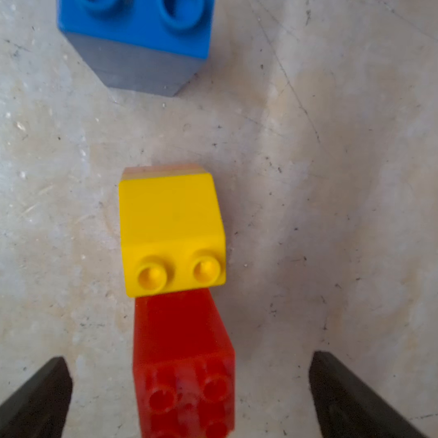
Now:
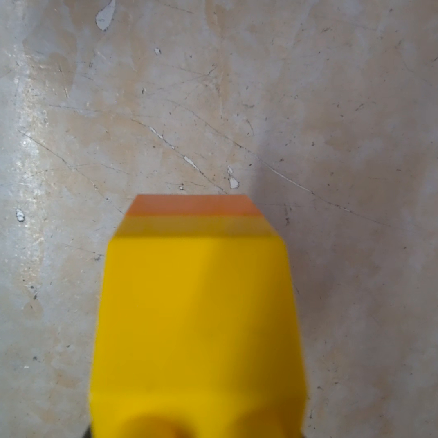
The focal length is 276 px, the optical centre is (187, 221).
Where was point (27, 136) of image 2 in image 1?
out of view
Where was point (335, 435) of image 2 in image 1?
[353, 350]
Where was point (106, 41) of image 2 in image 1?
out of view
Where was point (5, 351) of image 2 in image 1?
out of view
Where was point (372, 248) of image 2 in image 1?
[414, 76]
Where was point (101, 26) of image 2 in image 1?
out of view
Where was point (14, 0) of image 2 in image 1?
out of view
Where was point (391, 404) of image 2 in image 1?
[419, 306]
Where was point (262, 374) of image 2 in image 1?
moved
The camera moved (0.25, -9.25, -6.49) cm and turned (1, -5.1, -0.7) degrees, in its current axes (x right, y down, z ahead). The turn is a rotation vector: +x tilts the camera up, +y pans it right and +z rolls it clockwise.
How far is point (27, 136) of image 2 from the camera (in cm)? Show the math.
Match in image 1: out of view, so can't triangulate
Estimated depth: about 17.2 cm
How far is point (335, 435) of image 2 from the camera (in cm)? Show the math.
Match in image 1: (353, 350)
Lens distortion: small, but non-square pixels can throw off triangulation
Estimated depth: about 25.8 cm
